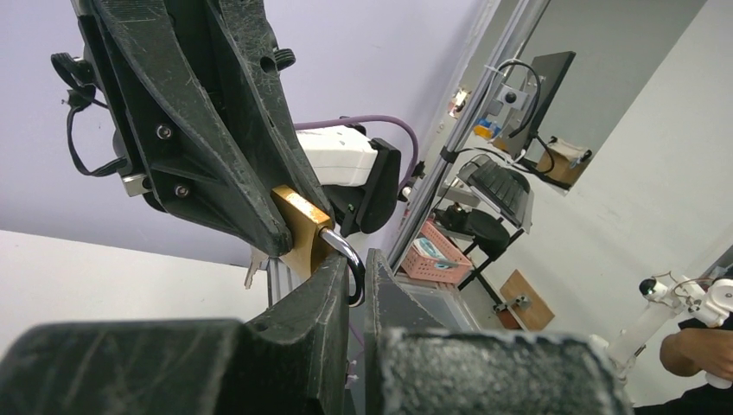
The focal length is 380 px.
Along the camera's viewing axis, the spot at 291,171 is 15.5 centimeters out.
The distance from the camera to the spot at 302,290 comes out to 9.8 centimeters.
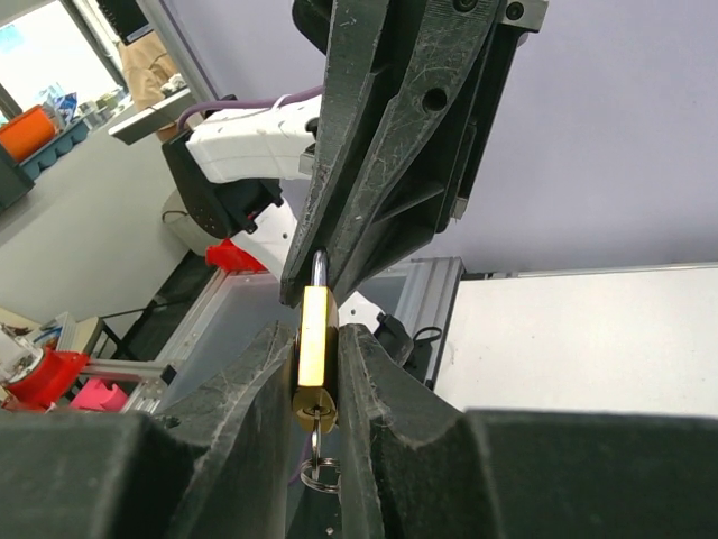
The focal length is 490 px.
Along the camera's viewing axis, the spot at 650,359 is 59.9 centimeters out.
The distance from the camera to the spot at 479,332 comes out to 72.5 centimeters.
